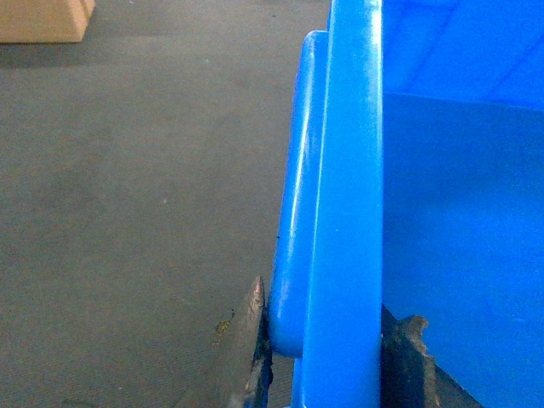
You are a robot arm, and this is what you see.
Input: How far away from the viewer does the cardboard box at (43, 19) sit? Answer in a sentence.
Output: Looking through the camera, the cardboard box at (43, 19) is about 66.5 cm away.
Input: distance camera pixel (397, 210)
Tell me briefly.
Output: Pixel (397, 210) lies at roughly 24.9 cm from the camera.
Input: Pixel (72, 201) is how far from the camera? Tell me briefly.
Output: In camera coordinates, pixel (72, 201) has a depth of 45.2 cm.
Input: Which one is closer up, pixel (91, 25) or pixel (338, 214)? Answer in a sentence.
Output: Of pixel (91, 25) and pixel (338, 214), nearest the camera position is pixel (338, 214).
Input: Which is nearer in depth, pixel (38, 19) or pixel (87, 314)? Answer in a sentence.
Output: When pixel (38, 19) and pixel (87, 314) are compared by distance to the camera, the closer is pixel (87, 314).
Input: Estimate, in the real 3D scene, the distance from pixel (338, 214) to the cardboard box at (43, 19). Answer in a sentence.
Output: The 3D distance between pixel (338, 214) and the cardboard box at (43, 19) comes to 84.4 cm.
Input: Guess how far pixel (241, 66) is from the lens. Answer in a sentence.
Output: From where the picture was taken, pixel (241, 66) is about 71.3 cm away.
